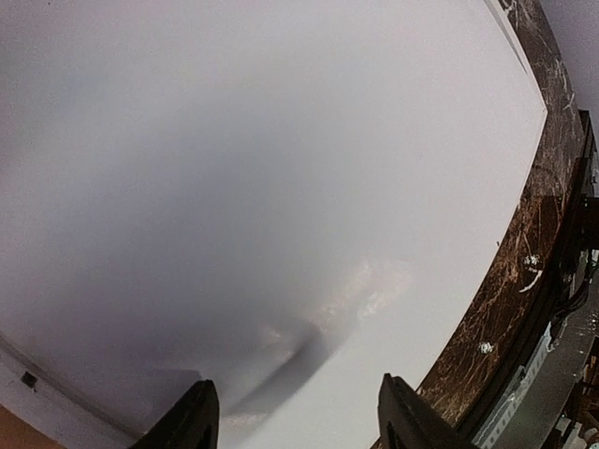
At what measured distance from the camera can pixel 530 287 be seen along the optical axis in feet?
0.73

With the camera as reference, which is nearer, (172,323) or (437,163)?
(172,323)

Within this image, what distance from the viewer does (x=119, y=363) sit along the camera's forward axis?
0.09m

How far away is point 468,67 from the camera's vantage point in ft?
0.52

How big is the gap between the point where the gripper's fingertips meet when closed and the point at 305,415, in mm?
43

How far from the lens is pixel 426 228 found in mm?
147

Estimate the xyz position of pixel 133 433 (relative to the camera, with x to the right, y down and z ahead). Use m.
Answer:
(-0.058, 0.077, 0.091)

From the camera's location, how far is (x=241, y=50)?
102mm

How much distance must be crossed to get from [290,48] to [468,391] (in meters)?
0.24

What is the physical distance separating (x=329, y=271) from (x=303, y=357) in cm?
3.6

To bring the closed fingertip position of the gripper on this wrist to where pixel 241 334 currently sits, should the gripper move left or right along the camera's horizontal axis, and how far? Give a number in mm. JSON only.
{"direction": "left", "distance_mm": 20}

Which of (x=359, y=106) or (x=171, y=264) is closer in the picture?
(x=171, y=264)

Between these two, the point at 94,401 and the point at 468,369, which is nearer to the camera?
the point at 94,401

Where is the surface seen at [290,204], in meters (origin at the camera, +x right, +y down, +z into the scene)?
(0.000, -0.008, 0.115)

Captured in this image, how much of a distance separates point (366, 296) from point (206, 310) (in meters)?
0.07

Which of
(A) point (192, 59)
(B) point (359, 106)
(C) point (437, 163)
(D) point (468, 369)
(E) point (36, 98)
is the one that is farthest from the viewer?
(D) point (468, 369)

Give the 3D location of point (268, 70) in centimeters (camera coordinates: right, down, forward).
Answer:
(-0.8, -5.6, 10.7)

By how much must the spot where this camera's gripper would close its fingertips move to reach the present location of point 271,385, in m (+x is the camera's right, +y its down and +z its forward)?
(-0.010, 0.009, 0.023)

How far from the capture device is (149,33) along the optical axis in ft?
0.28

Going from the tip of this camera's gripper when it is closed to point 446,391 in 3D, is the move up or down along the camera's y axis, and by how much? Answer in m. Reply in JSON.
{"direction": "down", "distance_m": 0.055}

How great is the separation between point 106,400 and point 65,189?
71 mm

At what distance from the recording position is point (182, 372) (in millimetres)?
100

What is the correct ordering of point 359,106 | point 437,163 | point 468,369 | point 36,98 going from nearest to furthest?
point 36,98 → point 359,106 → point 437,163 → point 468,369

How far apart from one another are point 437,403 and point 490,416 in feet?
0.37

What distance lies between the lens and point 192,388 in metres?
0.08

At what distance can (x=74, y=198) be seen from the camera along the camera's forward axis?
0.265ft

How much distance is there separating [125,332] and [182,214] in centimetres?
4.3
